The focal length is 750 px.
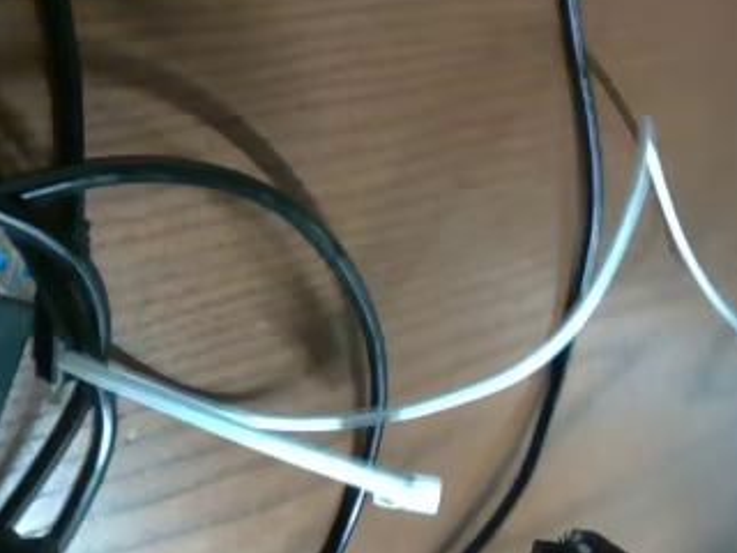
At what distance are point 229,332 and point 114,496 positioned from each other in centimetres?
4.4

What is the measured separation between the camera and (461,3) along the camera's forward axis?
0.606 feet

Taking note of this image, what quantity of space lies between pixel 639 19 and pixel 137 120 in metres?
0.157

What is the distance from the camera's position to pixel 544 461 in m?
0.264

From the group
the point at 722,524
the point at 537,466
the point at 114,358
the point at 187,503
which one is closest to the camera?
the point at 114,358

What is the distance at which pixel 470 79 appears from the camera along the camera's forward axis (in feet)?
0.634

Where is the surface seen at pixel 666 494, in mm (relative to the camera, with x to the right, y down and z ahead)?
(128, 95, 332)

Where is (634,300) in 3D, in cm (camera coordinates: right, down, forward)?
(9.2, 0.9, 27.1)

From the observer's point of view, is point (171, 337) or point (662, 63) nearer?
point (171, 337)

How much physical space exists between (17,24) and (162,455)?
9.4 cm

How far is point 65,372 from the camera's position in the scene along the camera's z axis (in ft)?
0.460

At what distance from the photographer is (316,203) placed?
0.568ft

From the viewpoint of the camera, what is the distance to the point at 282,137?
16.3 cm

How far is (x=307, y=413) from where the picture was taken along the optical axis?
7.44 inches

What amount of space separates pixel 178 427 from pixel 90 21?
0.285ft

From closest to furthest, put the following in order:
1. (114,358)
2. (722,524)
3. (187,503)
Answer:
(114,358), (187,503), (722,524)

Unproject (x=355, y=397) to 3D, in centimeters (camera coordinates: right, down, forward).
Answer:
(-0.4, 3.2, 19.8)

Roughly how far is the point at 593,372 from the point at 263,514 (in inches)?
5.27

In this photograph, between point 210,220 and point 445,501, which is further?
point 445,501

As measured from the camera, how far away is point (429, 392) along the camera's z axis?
8.51 inches

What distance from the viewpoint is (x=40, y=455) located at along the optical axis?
0.145 m

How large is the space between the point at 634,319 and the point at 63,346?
0.205 meters

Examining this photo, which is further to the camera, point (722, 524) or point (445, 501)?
point (722, 524)
